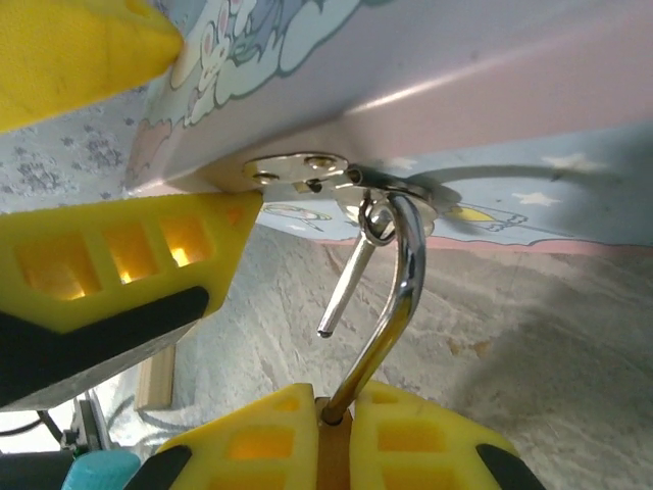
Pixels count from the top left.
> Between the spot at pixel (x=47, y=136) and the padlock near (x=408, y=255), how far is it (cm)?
60.7 centimetres
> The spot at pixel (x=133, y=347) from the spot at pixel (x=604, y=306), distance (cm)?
9.1 centimetres
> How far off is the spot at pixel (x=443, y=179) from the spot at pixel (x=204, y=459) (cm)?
5.7 centimetres
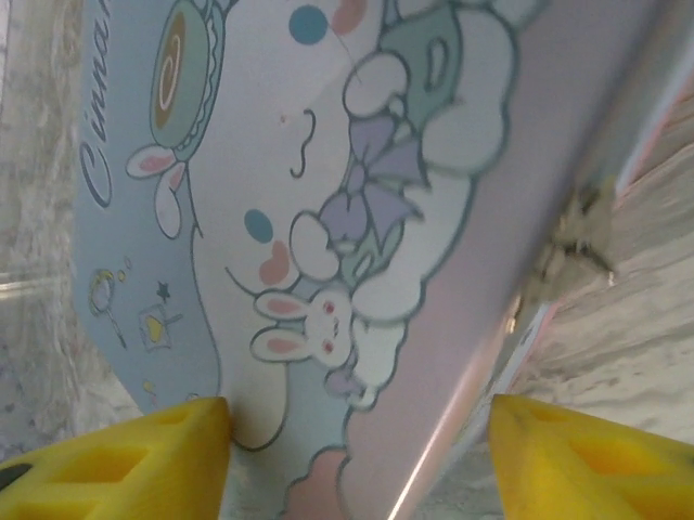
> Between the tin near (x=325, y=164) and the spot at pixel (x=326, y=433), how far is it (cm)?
4.6 centimetres
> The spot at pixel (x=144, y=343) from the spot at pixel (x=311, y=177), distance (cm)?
7.8 centimetres
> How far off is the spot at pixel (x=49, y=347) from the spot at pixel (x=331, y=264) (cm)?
46.6 centimetres
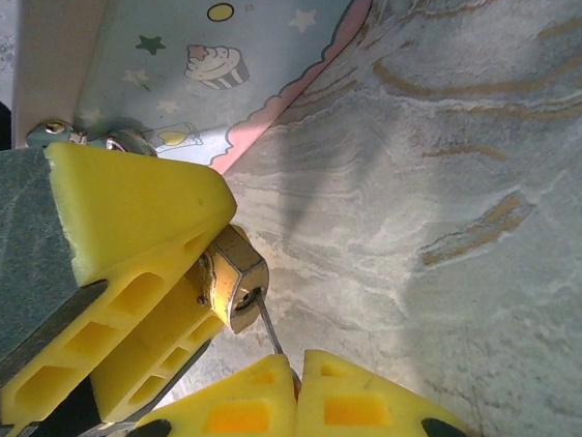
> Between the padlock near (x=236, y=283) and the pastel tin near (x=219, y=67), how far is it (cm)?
6.1 centimetres
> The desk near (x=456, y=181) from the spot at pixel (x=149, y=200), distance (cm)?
5.9 centimetres
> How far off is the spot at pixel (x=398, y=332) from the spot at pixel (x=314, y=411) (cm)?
3.1 centimetres
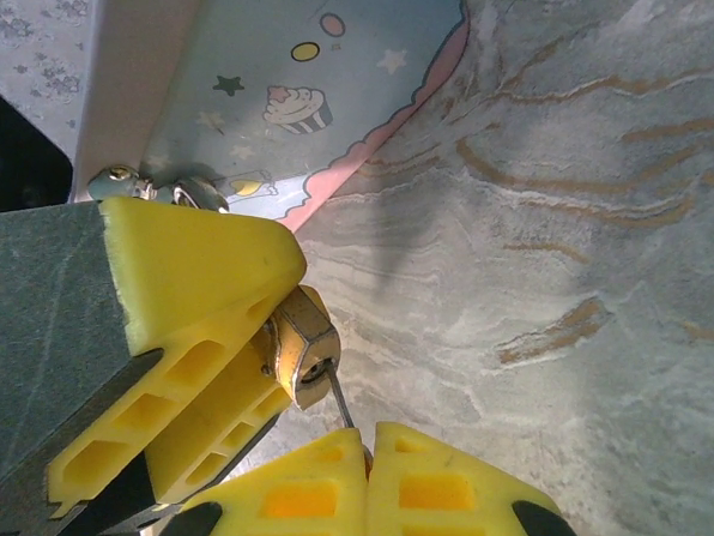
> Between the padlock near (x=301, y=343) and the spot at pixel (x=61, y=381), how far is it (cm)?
3.9 centimetres
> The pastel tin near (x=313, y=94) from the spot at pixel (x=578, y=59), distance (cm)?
6.1 centimetres
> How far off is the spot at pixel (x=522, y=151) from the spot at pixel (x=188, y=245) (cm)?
6.7 centimetres
